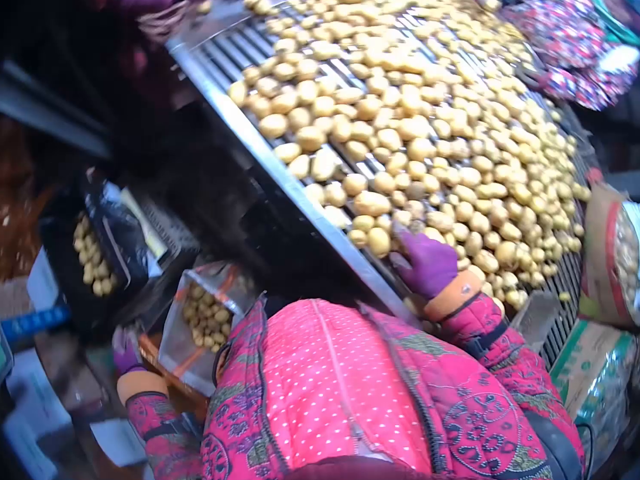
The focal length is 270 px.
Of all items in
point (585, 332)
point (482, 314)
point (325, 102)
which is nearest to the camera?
point (482, 314)

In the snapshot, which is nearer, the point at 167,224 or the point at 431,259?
the point at 431,259

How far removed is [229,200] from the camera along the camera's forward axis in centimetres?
119.7

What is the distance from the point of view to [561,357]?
1.690 ft

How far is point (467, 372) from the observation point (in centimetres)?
19.3

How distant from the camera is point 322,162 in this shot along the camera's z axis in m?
0.443

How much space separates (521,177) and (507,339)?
0.383m

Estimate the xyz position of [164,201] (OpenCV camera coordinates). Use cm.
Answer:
(-71.8, -17.4, 104.7)

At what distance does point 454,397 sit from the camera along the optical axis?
6.68 inches

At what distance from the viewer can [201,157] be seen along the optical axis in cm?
116.2

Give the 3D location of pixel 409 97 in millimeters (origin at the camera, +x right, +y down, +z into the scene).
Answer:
(167, -285, 446)

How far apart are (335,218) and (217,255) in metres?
0.913

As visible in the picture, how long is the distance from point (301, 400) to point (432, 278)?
26.7 centimetres

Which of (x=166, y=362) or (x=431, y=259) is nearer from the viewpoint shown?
(x=431, y=259)

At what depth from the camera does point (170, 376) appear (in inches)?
23.58

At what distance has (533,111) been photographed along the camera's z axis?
1.633 feet

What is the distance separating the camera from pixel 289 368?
258 millimetres

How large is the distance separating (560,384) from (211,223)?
5.024 feet

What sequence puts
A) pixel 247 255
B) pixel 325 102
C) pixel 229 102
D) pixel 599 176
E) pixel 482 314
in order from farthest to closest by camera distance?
1. pixel 247 255
2. pixel 599 176
3. pixel 325 102
4. pixel 229 102
5. pixel 482 314

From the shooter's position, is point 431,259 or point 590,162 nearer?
point 431,259

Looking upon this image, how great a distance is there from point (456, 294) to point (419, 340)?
122 millimetres

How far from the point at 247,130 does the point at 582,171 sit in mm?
1128

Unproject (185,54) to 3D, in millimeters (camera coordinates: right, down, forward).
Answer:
(-304, -386, 402)
